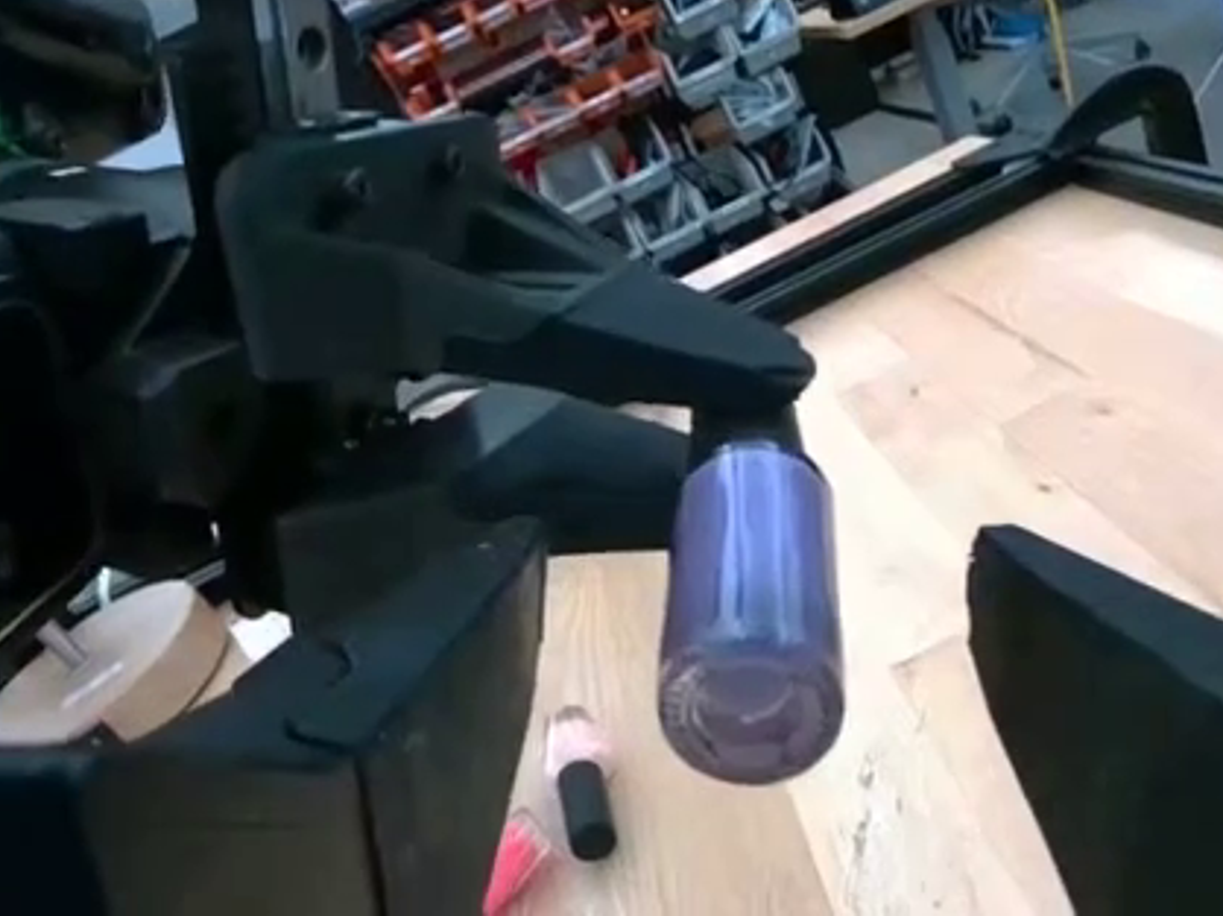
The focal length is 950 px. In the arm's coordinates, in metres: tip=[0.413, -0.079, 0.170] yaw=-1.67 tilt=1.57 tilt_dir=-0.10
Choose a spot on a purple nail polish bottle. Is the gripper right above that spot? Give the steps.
Purple nail polish bottle: pixel (753, 607)
Going straight down, the gripper lands at: (748, 556)
Error right in the image ≈ 0.001 m
Error up in the image ≈ -0.022 m
Image right, in the arm's axes = (cos(yaw), sin(yaw)) = (cos(-1.67), sin(-1.67)) = (-0.099, -0.995)
Image up, in the arm's axes = (-sin(yaw), cos(yaw)) = (0.995, -0.099)
Move = error right × image right + error up × image up = 0.001 × (-0.099, -0.995) + (-0.022) × (0.995, -0.099) = (-0.022, 0.001) m
Target = tip + move = (0.413, -0.079) + (-0.022, 0.001) = (0.391, -0.078) m
Distance to move = √((-0.022)² + 0.001²) = 0.022 m
Lined up (within 0.02 m)? 0.022 ≥ 0.02, so no
